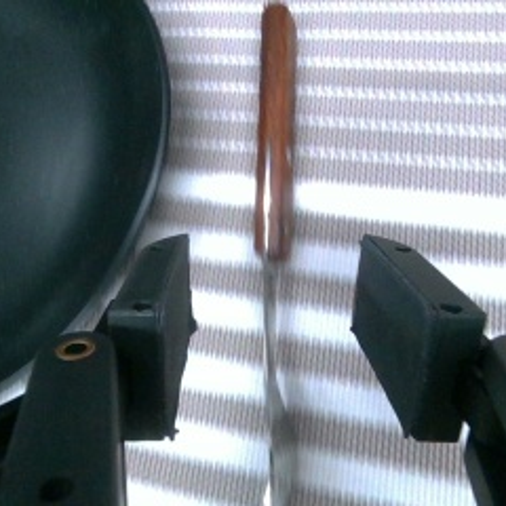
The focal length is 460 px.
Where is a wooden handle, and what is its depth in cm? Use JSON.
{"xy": [277, 26], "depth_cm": 17.7}
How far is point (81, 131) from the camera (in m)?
0.182
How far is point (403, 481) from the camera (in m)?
0.141
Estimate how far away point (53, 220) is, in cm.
17.6
